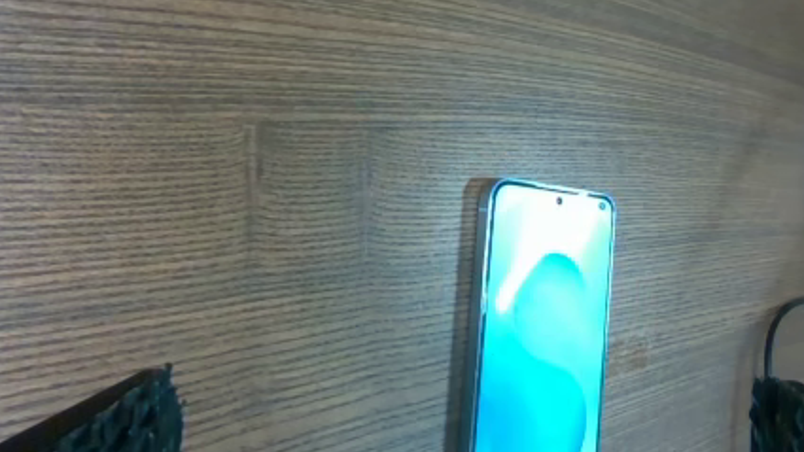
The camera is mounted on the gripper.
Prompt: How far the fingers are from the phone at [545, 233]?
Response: 14.7 centimeters.

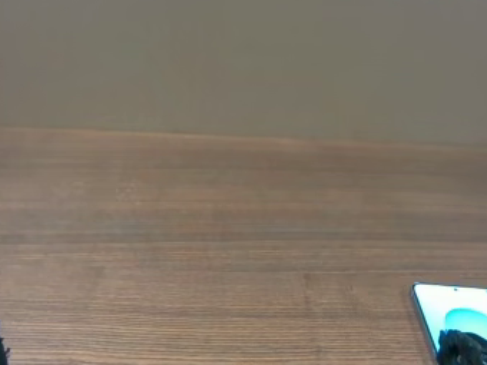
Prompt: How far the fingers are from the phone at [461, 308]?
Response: 31.5 centimeters.

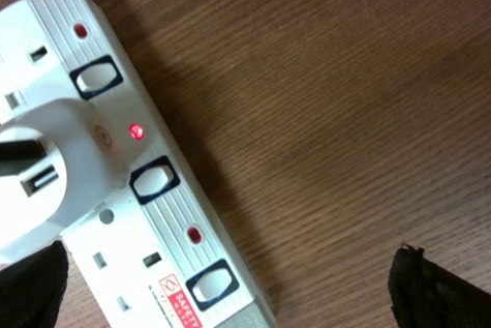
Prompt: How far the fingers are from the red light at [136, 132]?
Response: 8.0 centimeters.

